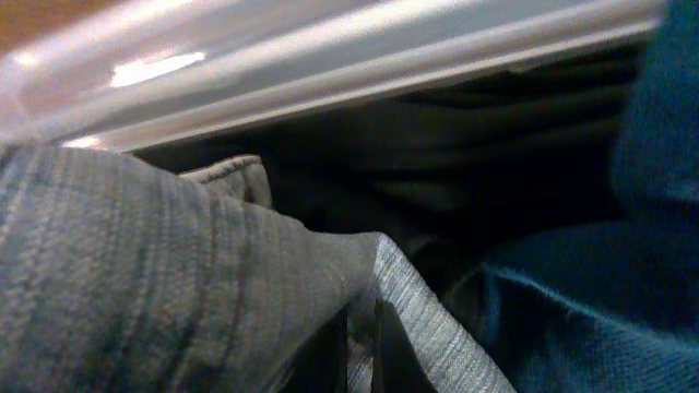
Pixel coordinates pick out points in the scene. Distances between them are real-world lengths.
The spot at <380, 21> and the spot at <135, 22> are 136 mm apart.
Between the spot at <75, 144> and the spot at <214, 102>, the one more in the foreground is the spot at <214, 102>.
The distance from the camera to the spot at <135, 22> is 190 mm.
